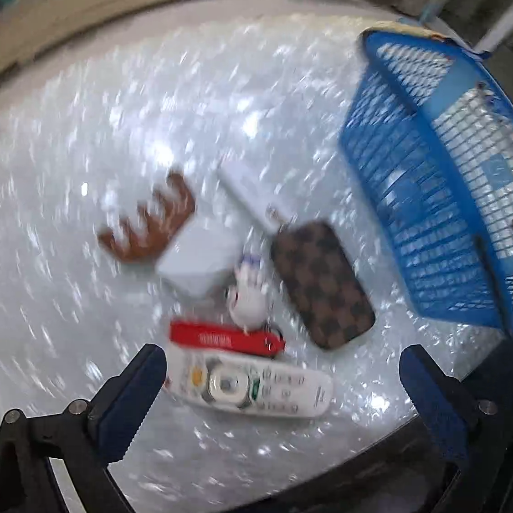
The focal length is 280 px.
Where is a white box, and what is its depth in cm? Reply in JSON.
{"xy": [197, 261], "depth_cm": 20.6}
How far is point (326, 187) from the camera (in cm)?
27.1
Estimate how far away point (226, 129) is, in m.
0.262
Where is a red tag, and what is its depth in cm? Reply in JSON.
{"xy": [225, 340], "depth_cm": 20.4}
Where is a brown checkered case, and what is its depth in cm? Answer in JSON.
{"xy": [321, 290], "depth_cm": 23.0}
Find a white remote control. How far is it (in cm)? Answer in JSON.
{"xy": [249, 384], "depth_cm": 19.7}
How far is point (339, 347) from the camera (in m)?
0.244
